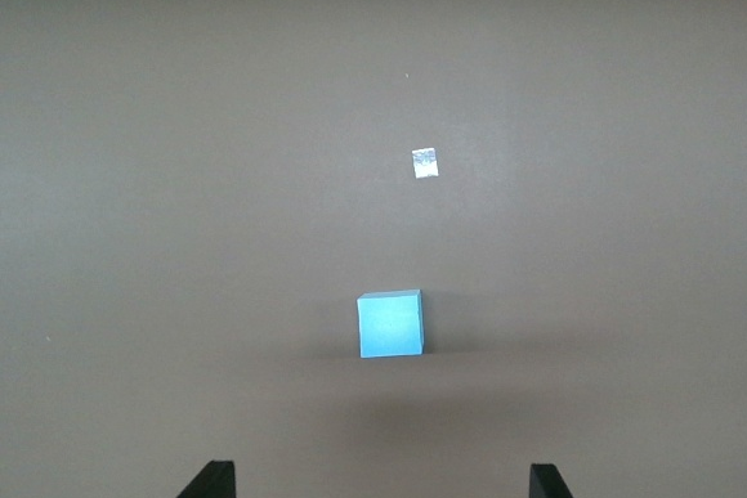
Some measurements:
Query: Please work out how wide the blue block at (390, 317) is. [cm]
Result: 6.2
